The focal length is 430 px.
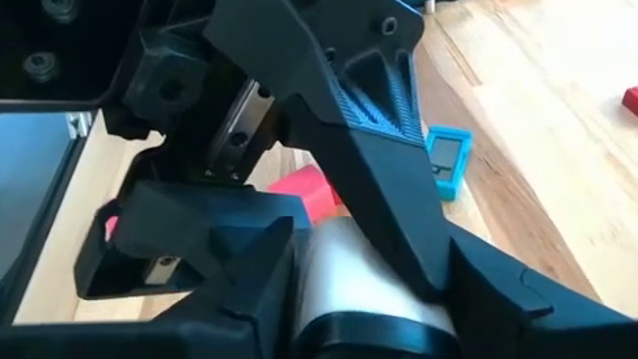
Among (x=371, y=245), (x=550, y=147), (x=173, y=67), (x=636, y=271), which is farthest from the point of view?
(x=550, y=147)

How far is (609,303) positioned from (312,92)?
0.255 meters

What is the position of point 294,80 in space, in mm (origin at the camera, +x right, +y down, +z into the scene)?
(-6, -22, 95)

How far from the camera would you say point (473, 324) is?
0.076 metres

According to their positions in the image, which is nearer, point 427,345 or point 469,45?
point 427,345

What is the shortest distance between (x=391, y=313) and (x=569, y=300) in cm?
2.7

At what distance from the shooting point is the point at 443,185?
31.6cm

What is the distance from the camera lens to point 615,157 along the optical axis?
317 mm

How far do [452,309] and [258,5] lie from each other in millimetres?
75

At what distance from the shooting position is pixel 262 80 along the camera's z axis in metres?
0.098

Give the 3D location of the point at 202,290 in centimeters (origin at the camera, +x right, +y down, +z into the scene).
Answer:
(-1.8, 1.7, 6.8)

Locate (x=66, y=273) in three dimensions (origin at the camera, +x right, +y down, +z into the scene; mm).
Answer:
(-204, 75, 348)

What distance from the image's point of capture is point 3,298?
34.1cm

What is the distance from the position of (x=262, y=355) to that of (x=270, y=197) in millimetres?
78

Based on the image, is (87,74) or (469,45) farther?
(469,45)

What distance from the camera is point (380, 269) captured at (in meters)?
0.083

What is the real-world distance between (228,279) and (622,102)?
0.399 m

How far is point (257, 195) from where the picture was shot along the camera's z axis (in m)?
0.137

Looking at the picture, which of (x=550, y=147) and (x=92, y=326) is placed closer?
(x=92, y=326)

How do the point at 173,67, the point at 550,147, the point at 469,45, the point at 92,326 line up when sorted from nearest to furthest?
1. the point at 92,326
2. the point at 173,67
3. the point at 550,147
4. the point at 469,45

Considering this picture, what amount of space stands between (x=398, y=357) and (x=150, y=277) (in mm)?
123

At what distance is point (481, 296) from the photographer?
7.2 cm

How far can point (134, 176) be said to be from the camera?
13.5 centimetres
